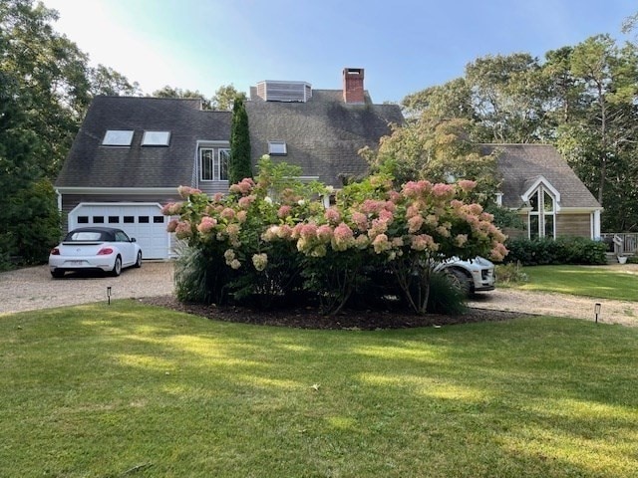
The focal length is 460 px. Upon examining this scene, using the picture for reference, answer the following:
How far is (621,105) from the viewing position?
31.7m

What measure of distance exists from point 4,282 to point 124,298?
485cm

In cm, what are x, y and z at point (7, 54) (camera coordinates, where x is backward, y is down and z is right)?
(-2309, -927, -1562)

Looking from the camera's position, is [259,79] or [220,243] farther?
[259,79]

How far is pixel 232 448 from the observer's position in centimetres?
268

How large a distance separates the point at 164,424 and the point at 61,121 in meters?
27.3

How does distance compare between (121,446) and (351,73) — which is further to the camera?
(351,73)

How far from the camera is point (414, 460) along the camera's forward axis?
2.59m

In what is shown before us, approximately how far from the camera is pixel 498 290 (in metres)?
12.5

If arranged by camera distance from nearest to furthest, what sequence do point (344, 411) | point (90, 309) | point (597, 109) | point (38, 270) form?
point (344, 411), point (90, 309), point (38, 270), point (597, 109)

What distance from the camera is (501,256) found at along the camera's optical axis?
23.1 ft

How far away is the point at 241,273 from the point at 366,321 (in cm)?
229

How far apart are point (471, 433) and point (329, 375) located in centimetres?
147

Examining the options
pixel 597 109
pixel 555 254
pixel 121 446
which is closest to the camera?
pixel 121 446

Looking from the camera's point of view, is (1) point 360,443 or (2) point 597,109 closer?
(1) point 360,443

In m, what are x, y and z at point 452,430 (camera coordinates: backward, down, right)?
(-2.97, 1.24, 0.86)

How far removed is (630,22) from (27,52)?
27118 mm

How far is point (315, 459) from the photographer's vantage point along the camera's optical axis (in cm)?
258

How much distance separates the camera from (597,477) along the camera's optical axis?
8.03 ft

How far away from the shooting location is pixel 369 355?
4.92 metres

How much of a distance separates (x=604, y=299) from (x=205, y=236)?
9.82m

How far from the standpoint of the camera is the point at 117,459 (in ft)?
8.35

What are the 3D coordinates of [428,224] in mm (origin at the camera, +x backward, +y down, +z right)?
(-6543, -205, 1550)
